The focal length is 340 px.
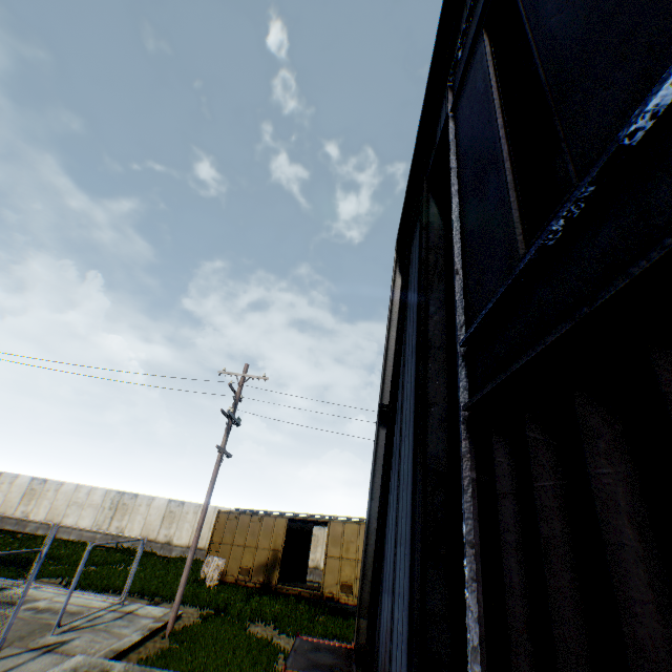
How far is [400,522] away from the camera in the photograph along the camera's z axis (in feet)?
20.0

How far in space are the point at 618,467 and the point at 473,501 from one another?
5.09 feet

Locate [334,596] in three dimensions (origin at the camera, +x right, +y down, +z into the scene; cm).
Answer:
(-8, 1243, 1600)

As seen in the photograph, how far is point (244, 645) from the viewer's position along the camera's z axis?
419 inches

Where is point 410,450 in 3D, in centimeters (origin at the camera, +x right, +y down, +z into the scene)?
(135, 210, 614)

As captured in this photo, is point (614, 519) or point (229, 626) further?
point (229, 626)

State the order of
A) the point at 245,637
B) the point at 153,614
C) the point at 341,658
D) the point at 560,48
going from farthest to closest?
1. the point at 153,614
2. the point at 245,637
3. the point at 341,658
4. the point at 560,48

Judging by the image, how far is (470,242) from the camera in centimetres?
383

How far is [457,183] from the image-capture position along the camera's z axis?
15.7 ft

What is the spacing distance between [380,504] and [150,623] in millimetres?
9701

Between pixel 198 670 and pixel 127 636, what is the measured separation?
9.83 feet

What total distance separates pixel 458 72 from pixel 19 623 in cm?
1744

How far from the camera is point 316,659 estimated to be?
5.83 meters

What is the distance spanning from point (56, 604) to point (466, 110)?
18.3 metres

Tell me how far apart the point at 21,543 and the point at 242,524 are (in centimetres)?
1350

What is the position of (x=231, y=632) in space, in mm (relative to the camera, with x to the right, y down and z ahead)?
(-3527, 10014, 11344)

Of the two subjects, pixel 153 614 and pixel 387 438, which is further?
pixel 153 614

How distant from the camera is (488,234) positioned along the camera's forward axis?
10.9 ft

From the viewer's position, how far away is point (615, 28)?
1863 mm

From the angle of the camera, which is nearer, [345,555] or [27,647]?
[27,647]

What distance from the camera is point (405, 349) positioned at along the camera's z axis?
8.05m

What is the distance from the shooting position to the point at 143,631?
412 inches

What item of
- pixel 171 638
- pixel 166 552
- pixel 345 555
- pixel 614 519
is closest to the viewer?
pixel 614 519
